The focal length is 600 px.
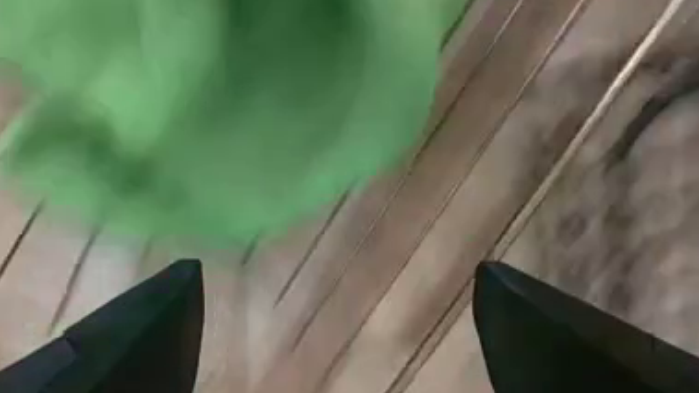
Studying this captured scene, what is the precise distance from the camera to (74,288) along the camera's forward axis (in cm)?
29.1

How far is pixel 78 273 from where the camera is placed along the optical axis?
289mm

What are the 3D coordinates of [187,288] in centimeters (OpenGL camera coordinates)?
(-2.5, -1.4, -9.0)

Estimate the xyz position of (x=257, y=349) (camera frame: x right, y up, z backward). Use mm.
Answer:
(-51, -83, -323)

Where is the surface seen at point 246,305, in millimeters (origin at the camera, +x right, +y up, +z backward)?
(-55, -58, -314)

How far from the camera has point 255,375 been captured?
0.327m

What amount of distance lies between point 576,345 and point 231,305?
25.4 cm

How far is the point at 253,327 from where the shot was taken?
0.318 m

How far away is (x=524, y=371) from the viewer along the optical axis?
3.59 inches

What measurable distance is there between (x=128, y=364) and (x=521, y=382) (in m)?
0.057

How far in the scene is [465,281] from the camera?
330 millimetres

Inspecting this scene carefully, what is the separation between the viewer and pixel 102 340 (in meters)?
0.070

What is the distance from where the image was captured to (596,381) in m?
0.074

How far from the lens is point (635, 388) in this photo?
68 mm
